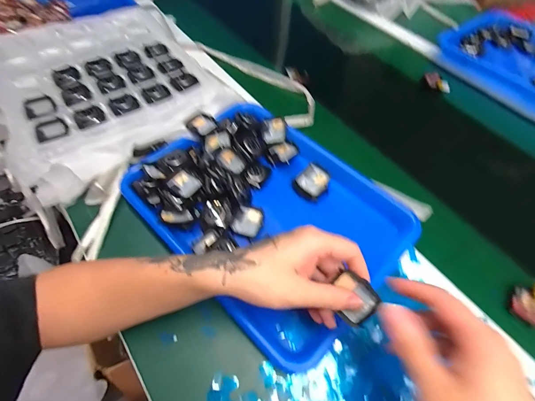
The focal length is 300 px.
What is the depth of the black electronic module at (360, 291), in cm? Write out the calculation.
Endpoints: (336, 277), (369, 317)
Real span ≈ 4.6 cm
Apparent span = √((369 − 336)² + (317 − 277)²) = 52 px
Depth = focal length × real span / apparent span = 300 × 4.6 / 52 = 26.5 cm
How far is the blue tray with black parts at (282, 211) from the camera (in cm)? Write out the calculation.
Endpoints: (143, 158), (331, 347)
Real span ≈ 35.4 cm
Apparent span = √((331 − 143)² + (347 − 158)²) = 267 px
Depth = focal length × real span / apparent span = 300 × 35.4 / 267 = 39.8 cm
